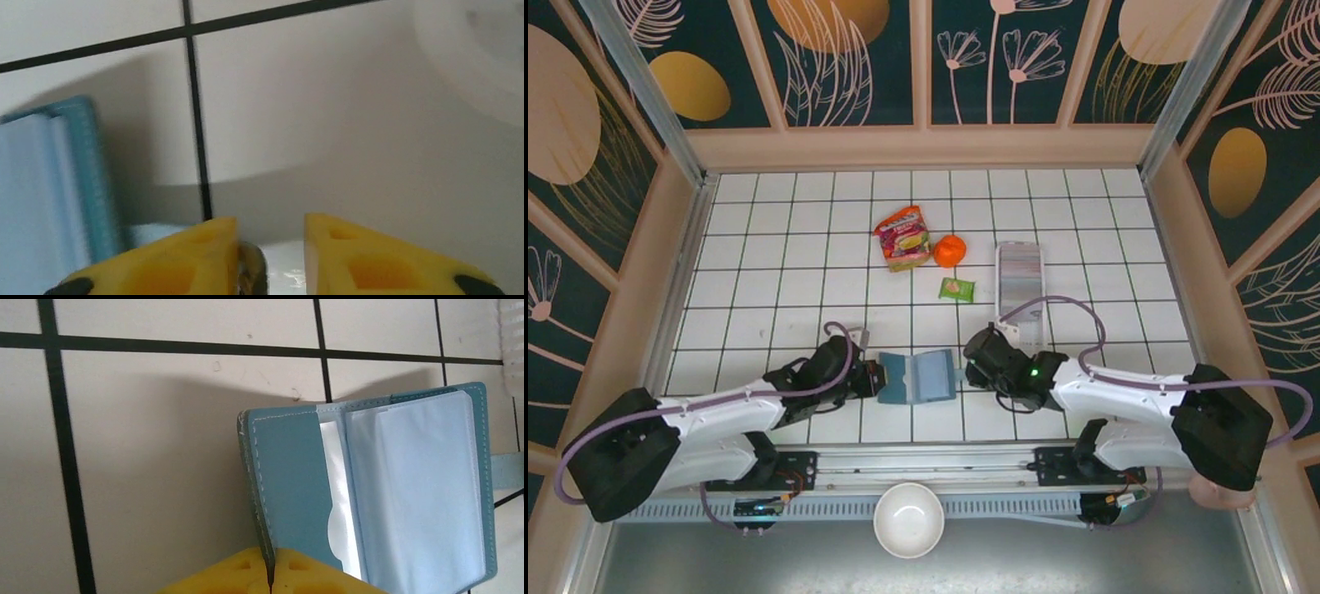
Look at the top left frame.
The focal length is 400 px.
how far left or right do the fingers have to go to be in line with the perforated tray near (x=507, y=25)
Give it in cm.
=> The lateral offset of the perforated tray near (x=507, y=25) from the gripper fingertips is 6.1 centimetres right.
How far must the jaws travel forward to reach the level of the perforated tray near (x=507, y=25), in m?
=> To be level with the perforated tray near (x=507, y=25), the gripper must still advance 0.031 metres.
